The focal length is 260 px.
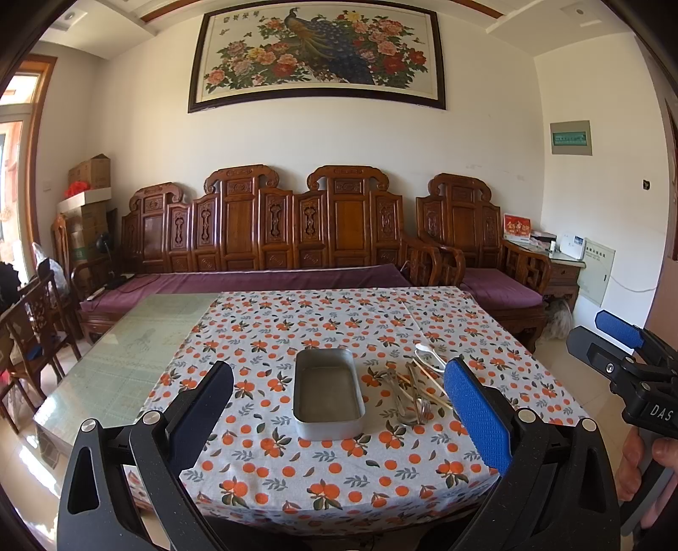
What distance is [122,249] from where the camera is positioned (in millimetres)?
1507

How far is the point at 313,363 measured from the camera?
580mm

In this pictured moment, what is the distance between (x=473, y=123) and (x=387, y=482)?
212.6cm

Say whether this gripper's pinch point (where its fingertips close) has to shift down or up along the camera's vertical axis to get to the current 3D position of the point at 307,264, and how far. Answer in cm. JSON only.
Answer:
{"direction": "up", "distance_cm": 18.8}

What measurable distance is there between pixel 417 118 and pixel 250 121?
1.131 meters

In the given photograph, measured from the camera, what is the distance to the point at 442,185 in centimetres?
160.3

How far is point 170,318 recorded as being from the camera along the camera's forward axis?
2.547 feet

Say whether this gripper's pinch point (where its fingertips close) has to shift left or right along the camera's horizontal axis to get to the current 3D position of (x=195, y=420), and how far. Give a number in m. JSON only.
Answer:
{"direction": "left", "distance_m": 0.052}

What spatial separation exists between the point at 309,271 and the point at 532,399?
1.340 m

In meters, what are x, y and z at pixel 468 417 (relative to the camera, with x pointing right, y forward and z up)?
(0.052, 0.086, -0.052)

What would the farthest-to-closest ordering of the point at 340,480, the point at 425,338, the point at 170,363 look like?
the point at 425,338, the point at 170,363, the point at 340,480

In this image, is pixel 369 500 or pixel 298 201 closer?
pixel 369 500

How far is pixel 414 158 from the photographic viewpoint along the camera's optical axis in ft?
5.152

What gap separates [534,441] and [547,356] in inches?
72.60

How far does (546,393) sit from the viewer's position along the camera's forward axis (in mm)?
440

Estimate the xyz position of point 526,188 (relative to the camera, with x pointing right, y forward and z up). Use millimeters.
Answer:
(1574, 1648, 834)

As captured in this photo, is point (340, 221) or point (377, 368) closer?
point (377, 368)

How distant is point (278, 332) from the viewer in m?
0.732

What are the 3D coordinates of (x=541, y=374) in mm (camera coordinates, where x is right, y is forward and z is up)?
(536, 505, -227)

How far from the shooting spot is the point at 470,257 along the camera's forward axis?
168.1 cm

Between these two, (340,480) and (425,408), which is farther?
(425,408)

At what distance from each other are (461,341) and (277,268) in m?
1.242

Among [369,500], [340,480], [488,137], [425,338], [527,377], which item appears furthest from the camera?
[488,137]

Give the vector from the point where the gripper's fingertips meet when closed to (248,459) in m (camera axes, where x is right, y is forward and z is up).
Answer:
(-0.151, 0.218, -0.251)

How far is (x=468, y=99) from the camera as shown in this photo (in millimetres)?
1390

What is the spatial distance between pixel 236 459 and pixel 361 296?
28.38 inches

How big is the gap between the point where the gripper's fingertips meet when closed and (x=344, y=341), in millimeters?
575
